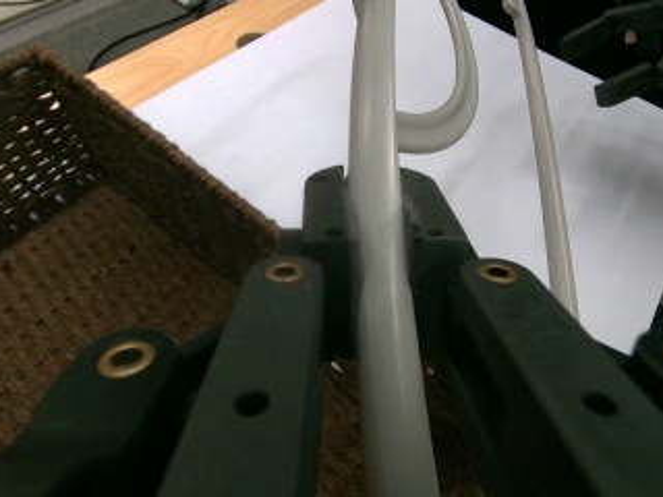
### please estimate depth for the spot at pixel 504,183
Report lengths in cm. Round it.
45 cm

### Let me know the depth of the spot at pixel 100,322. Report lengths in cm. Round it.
32 cm

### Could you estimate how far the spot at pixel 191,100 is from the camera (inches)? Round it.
18 in

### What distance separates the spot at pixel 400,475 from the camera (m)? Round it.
0.07 m

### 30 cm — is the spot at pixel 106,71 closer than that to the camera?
No

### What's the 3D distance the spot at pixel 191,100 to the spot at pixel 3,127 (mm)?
189 mm

